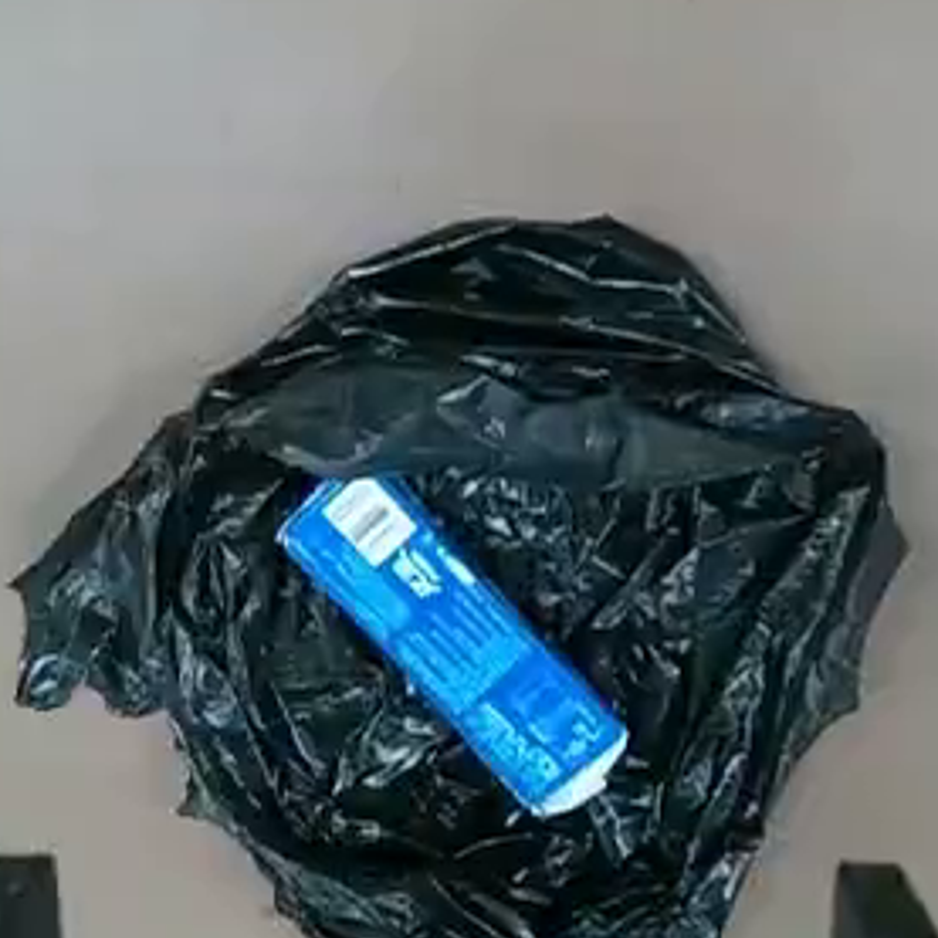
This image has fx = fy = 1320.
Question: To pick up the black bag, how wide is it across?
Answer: 330 mm

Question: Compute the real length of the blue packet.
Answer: 189 mm

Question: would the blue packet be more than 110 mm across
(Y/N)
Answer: N

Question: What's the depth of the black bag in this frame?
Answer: 630 mm

